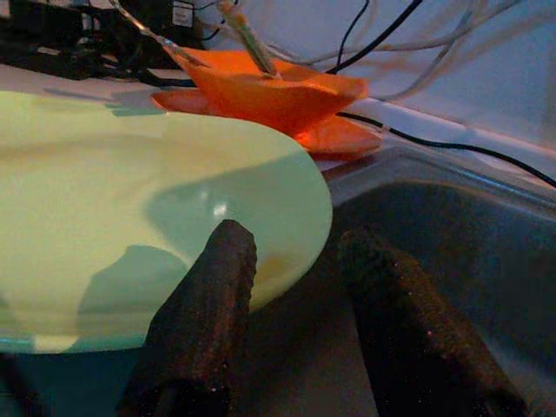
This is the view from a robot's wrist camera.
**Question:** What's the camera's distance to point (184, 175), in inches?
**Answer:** Approximately 7.9 inches.

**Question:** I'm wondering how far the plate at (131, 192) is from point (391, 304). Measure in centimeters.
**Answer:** Approximately 14.3 centimeters.

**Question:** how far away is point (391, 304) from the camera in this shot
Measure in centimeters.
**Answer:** Approximately 7.1 centimeters.

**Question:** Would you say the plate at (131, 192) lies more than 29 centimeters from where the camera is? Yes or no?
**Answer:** No.

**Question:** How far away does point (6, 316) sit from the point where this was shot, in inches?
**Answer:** Approximately 3.5 inches.

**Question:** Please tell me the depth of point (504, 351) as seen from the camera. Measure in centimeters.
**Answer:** Approximately 35.1 centimeters.

